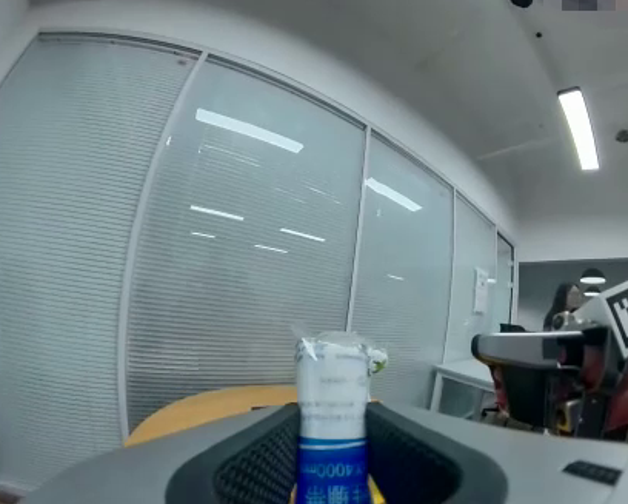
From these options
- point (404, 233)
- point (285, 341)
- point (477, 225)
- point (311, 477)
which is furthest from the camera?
point (477, 225)

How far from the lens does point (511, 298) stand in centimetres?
284.3

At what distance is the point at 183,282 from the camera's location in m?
0.911

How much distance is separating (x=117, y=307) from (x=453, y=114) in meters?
3.307

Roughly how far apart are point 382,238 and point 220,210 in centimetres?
97.4

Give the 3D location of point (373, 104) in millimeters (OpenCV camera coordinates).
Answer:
(427, -1125, 1624)

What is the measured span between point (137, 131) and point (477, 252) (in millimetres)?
2898

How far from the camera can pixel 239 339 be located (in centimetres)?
98.3

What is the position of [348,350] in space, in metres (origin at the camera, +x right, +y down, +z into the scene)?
(0.016, 0.045, 0.100)

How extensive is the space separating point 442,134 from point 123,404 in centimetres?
309.1

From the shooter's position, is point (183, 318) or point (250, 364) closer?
point (183, 318)

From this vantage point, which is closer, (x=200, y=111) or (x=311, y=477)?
(x=311, y=477)

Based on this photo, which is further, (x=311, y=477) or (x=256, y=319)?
(x=256, y=319)

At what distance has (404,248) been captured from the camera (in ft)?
5.156

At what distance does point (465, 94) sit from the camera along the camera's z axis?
6.999 feet

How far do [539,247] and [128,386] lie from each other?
4.765 m

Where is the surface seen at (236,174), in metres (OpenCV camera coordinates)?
(-0.365, -0.370, 1.079)

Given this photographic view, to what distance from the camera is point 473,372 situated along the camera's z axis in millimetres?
1437

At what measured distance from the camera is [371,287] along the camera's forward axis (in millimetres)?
1378

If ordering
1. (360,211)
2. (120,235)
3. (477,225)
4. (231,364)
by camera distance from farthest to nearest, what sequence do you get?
(477,225), (360,211), (231,364), (120,235)

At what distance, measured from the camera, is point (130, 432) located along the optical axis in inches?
25.64

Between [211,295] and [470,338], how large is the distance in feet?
7.872

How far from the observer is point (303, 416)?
3.47 inches
